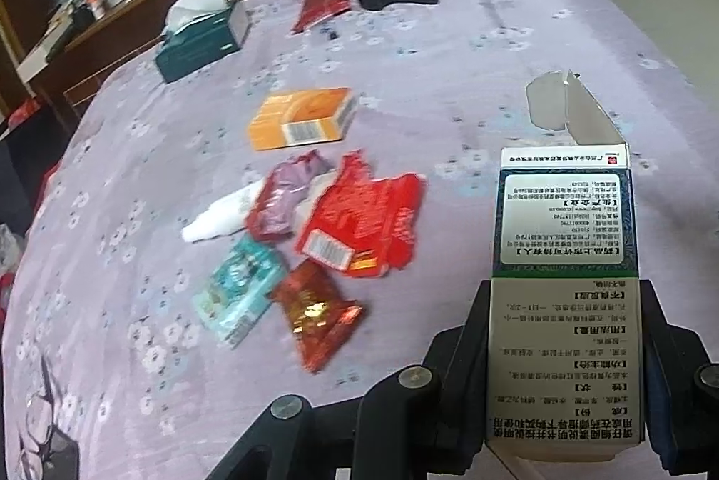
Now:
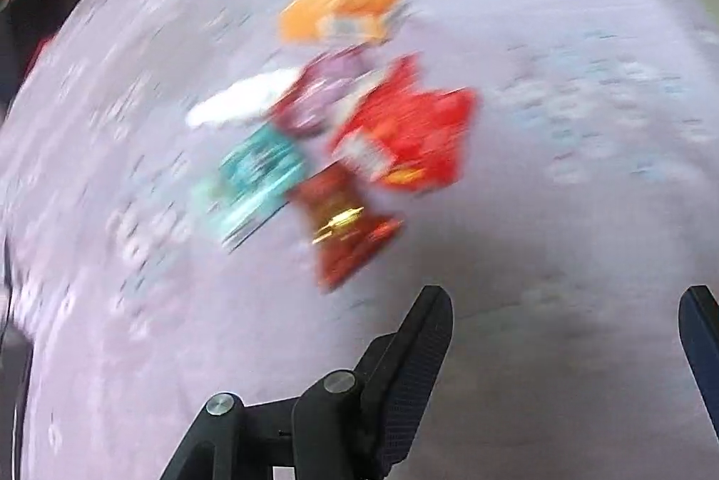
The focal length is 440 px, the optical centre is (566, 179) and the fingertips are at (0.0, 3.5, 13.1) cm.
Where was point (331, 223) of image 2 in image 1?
[304, 316]
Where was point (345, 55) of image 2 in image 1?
[303, 160]
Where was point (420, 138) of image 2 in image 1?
[375, 226]
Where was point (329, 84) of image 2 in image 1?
[292, 189]
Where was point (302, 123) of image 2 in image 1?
[273, 229]
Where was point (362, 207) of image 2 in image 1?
[333, 297]
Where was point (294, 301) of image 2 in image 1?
[289, 387]
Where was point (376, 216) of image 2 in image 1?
[342, 303]
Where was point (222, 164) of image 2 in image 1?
[215, 273]
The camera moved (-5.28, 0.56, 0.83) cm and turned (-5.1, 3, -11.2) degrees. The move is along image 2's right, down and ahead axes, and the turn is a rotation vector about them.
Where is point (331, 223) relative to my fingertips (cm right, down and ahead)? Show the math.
In image 1: (304, 316)
Lens distortion: too large to triangulate
Depth ≈ 20.2 cm
Right of the camera ≈ -12.1 cm
Down from the camera ≈ 2.3 cm
From the fingertips = (right, down, depth) − fingertips = (-12.1, 2.3, 20.2) − (0.0, 3.5, 13.1) = (-12.1, -1.2, 7.1) cm
Between the fingers? no
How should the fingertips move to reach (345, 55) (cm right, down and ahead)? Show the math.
In image 1: (303, 160)
Lens distortion: too large to triangulate
Depth ≈ 25.1 cm
Right of the camera ≈ -14.3 cm
Down from the camera ≈ -8.0 cm
From the fingertips = (right, down, depth) − fingertips = (-14.3, -8.0, 25.1) − (0.0, 3.5, 13.1) = (-14.3, -11.5, 12.0) cm
Between the fingers? no
